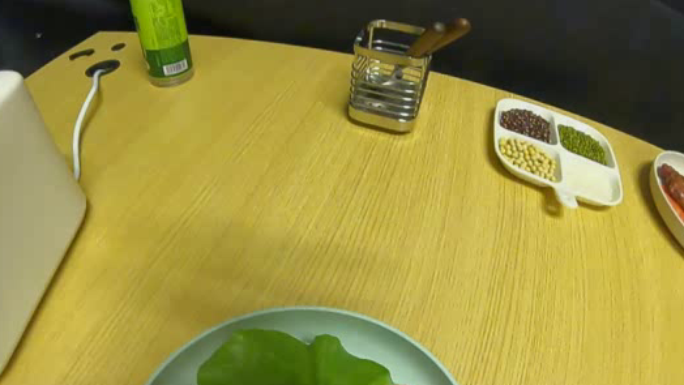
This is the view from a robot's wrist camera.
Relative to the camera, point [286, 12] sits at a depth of 60.1 cm.
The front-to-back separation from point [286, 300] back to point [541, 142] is 14.6 cm.
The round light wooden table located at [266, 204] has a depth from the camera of 36.0 cm.
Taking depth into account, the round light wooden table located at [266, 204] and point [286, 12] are 40.8 cm apart.
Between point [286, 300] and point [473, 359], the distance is 14.1 cm.
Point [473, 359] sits 26.5 cm from the camera.
